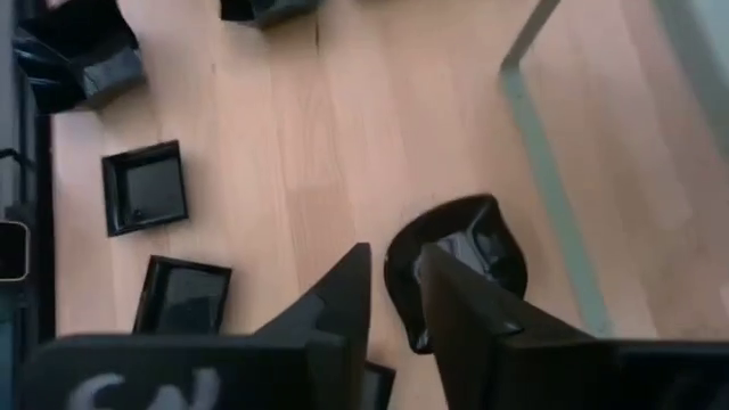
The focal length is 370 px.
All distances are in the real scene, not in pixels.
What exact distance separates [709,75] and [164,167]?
41.5cm

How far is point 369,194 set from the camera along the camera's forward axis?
0.897 ft

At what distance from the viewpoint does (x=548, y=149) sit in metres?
0.27

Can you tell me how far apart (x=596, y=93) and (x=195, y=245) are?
1.055 ft

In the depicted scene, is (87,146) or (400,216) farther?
(87,146)

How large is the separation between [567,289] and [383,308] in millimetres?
127

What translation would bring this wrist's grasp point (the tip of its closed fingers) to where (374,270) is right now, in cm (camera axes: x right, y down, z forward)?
(-0.4, 2.8, 15.4)

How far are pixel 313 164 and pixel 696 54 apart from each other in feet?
0.98

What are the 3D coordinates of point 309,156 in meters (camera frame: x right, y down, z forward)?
(-0.042, -0.037, 0.282)

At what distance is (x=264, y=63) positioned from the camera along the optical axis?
0.30m

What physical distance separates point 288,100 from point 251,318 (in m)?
0.17

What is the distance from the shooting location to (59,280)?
28.1 cm

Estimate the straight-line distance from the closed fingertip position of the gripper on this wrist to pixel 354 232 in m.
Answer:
0.16

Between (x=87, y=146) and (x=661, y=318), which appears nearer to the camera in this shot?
(x=661, y=318)

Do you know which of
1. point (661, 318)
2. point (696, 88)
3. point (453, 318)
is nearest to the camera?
point (453, 318)

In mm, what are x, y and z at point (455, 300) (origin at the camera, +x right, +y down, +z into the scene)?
(20, 21, 82)

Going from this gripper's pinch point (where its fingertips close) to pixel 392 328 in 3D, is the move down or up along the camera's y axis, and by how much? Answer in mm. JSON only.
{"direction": "down", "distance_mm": 67}

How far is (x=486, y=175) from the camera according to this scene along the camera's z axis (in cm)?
27.0

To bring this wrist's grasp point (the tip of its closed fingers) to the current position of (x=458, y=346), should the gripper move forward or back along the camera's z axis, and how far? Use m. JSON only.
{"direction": "back", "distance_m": 0.028}

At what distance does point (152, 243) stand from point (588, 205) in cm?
32.3

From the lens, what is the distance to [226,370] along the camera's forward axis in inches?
1.38

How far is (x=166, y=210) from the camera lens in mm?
275

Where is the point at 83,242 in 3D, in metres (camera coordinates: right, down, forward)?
(-0.218, 0.029, 0.284)

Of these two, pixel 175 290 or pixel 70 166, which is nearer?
pixel 175 290

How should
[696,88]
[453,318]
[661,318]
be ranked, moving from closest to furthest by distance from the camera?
[453,318], [661,318], [696,88]

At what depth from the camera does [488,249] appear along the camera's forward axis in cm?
24.2

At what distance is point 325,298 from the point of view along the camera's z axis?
70mm
